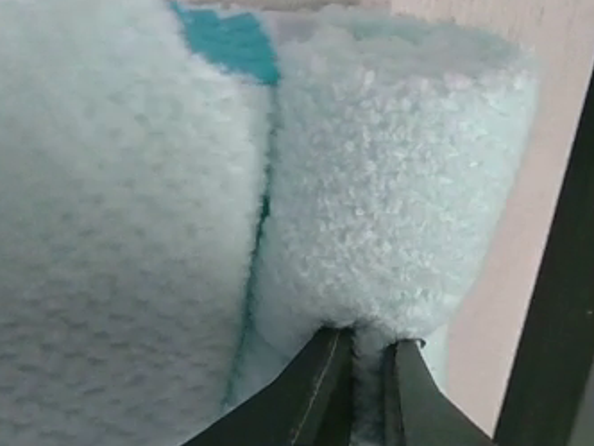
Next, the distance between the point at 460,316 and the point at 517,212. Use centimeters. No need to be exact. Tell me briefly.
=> About 5 cm.
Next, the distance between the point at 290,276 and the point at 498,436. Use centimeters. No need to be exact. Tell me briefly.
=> About 23 cm.
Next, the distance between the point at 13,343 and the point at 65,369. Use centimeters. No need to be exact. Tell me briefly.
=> About 1 cm.
